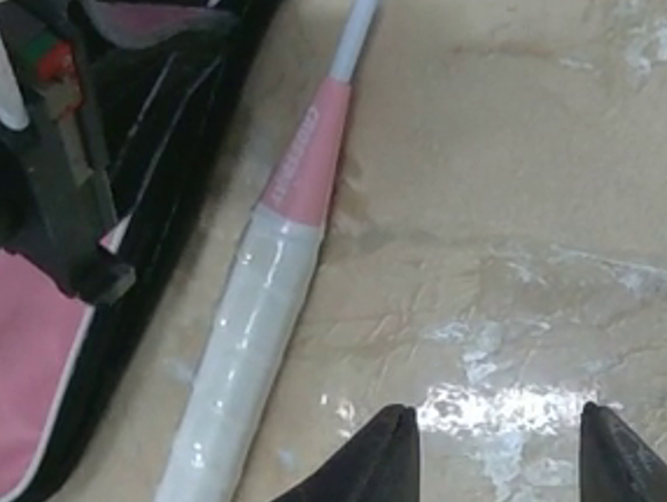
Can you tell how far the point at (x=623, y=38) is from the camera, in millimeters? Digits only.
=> 253
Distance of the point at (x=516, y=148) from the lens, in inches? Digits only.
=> 10.8
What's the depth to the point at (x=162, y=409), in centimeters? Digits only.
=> 35.3
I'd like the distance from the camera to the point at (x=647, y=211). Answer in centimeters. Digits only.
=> 25.4
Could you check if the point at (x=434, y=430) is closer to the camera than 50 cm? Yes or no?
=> yes
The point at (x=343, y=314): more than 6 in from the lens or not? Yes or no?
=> yes
